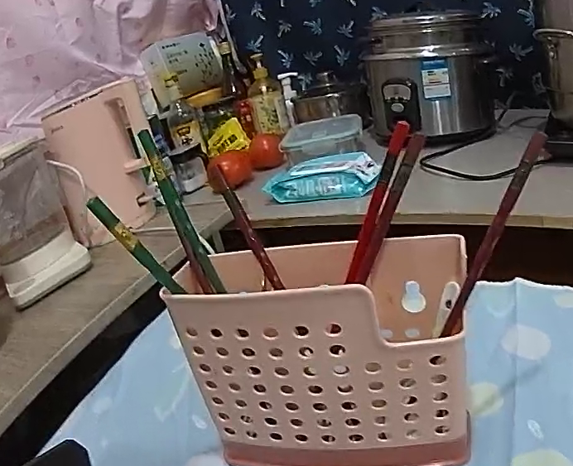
- Compute the depth of the spot at (195, 258) in camera coordinates. Measure in millimeters.
- I'd estimate 359 millimeters.
- depth of the spot at (538, 398)
Measure in millimeters.
- About 338 millimeters from the camera.
- What's the depth of the spot at (89, 170) in this frame, in millimeters?
- 786 millimeters, roughly.
